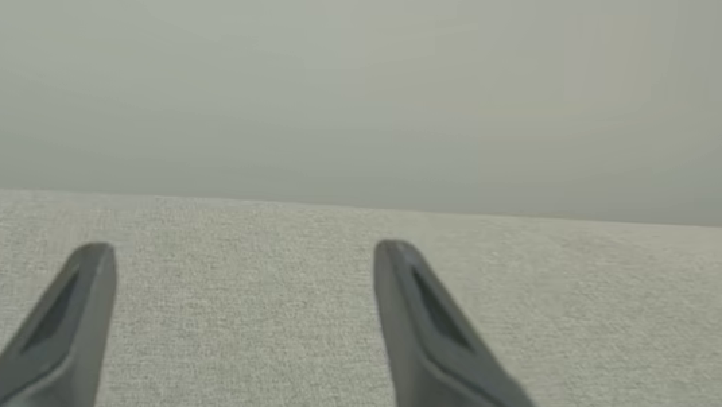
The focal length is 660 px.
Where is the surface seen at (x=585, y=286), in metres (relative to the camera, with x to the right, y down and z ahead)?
(0.137, 0.052, 0.448)

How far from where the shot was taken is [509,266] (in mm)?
456

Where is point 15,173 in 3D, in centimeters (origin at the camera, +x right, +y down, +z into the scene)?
(-36.8, -3.4, 65.4)

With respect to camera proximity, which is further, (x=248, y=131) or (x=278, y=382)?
(x=248, y=131)

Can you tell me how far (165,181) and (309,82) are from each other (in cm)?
18.7

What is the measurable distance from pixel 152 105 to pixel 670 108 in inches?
21.52

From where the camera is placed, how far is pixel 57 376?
0.073 m

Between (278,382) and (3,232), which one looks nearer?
(278,382)

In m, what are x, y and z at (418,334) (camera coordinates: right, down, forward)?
(0.007, 0.017, 0.090)

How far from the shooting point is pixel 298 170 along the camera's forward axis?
722 mm

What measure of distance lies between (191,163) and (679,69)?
51.3cm

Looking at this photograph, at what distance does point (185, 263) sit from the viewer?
369mm

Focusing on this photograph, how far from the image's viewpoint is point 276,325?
333mm

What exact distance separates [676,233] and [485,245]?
0.693 feet

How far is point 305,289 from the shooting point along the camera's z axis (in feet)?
1.213

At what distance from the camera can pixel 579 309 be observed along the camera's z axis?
419mm

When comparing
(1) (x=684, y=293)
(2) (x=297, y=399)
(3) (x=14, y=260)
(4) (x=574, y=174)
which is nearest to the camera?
(2) (x=297, y=399)

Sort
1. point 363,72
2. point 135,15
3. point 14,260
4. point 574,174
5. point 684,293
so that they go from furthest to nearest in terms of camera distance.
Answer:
point 574,174, point 363,72, point 135,15, point 684,293, point 14,260

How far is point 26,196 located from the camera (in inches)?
16.20

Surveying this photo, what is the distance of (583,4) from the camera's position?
697mm

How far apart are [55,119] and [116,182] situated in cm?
9.4

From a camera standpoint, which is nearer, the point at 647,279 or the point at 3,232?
the point at 3,232

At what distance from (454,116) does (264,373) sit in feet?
1.582
